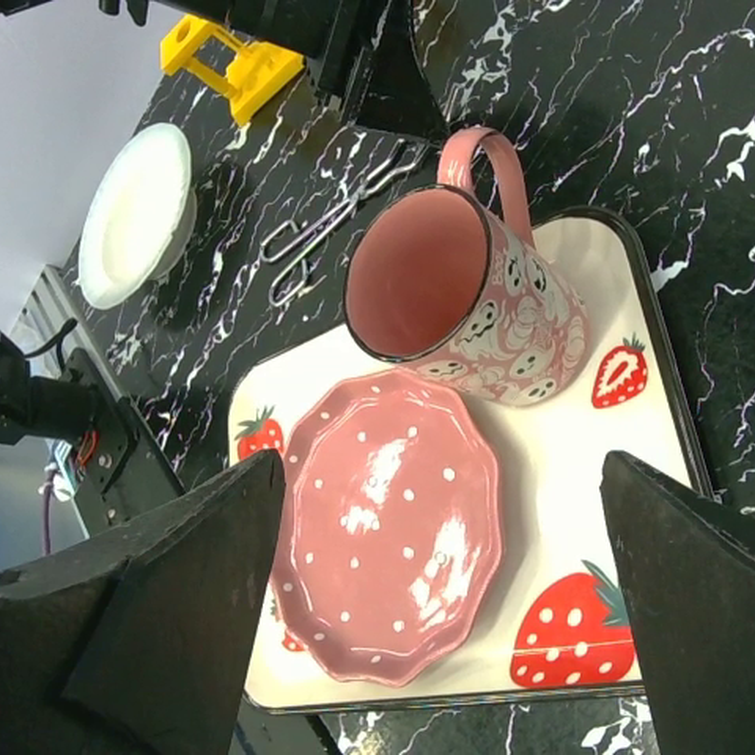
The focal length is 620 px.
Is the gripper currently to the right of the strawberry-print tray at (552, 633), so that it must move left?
No.

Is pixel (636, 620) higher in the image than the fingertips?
No.

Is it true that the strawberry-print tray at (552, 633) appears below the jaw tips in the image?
Yes.

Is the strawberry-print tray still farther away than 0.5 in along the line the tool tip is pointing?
Yes.

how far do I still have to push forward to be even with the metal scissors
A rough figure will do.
14 in.

